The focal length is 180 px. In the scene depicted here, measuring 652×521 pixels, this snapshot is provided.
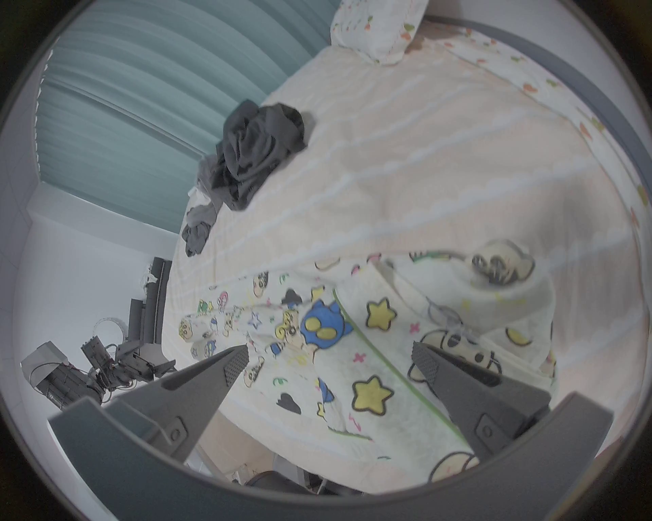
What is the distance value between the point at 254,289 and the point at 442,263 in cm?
24.9

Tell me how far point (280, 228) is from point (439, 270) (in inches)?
8.94

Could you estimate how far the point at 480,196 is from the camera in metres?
0.118

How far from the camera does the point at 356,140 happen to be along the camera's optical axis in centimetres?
22.3

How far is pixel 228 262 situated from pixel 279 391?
29.8 cm

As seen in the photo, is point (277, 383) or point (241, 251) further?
point (241, 251)

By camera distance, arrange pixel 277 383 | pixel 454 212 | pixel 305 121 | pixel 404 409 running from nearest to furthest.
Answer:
pixel 404 409 → pixel 454 212 → pixel 277 383 → pixel 305 121

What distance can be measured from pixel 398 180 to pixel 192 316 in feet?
1.506

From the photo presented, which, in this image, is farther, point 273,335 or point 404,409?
point 273,335

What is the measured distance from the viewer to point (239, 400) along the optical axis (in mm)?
240

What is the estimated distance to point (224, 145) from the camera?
0.339 m

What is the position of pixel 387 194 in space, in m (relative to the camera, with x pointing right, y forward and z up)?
(0.066, 0.174, 0.071)

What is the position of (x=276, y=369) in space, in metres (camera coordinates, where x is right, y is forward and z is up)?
(-0.055, 0.175, -0.121)

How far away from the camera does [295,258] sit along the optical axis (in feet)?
0.759

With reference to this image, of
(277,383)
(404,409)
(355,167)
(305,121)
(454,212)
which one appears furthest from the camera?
(305,121)

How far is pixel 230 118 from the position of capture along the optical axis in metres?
0.320

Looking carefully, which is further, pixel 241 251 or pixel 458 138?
pixel 241 251

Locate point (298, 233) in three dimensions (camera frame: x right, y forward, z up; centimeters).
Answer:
(-3.8, 24.0, 3.8)

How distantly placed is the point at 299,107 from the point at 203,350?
2.164 feet

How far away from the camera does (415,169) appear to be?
16.2cm

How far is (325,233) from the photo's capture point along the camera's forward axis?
0.691 feet

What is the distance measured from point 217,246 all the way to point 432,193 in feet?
1.634

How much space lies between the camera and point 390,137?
190 millimetres
